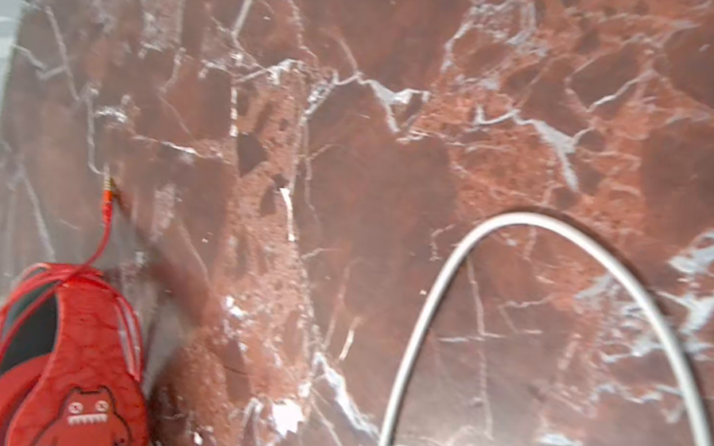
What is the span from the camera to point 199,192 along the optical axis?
0.349m

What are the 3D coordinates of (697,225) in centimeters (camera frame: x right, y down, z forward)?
(10.1, 0.1, 14.3)

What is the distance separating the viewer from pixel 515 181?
0.190 meters

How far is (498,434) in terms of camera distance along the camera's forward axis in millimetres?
190

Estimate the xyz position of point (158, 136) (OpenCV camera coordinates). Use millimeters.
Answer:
(-126, -56, 392)

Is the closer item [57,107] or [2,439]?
[2,439]

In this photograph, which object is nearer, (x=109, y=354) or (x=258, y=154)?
(x=258, y=154)

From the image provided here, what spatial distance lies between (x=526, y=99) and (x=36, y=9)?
0.578 m

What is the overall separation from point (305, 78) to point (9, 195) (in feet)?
1.425

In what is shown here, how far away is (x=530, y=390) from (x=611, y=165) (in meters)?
0.077

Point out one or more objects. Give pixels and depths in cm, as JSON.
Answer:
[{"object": "red headphones", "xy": [61, 421], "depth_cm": 31.4}]

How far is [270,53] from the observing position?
306 millimetres

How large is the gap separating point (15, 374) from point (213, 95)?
16.9 cm

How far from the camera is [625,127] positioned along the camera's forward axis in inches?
6.29

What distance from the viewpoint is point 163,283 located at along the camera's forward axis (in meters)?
0.372

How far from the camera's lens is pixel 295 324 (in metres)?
0.276

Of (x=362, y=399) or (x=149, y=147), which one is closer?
(x=362, y=399)

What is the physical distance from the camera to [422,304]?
219mm
